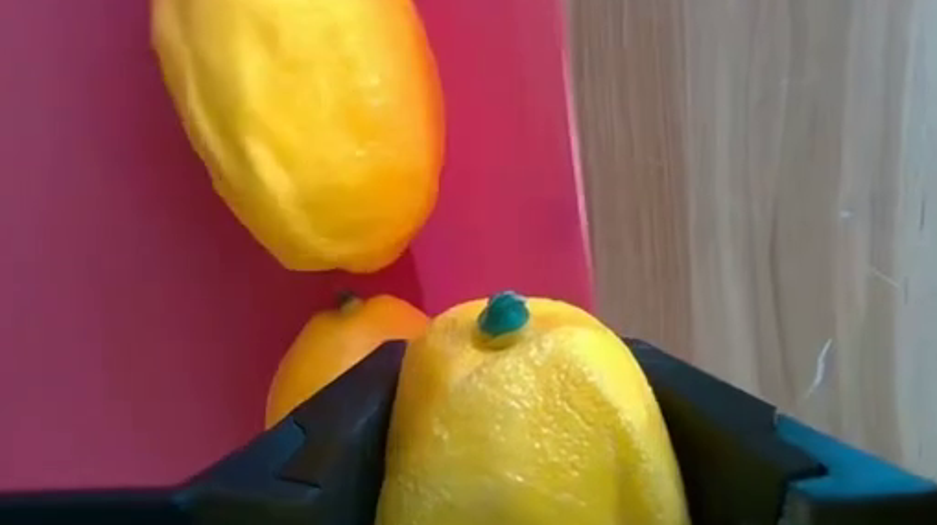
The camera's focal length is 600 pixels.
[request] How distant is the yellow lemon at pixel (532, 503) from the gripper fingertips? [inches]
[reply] 1.7
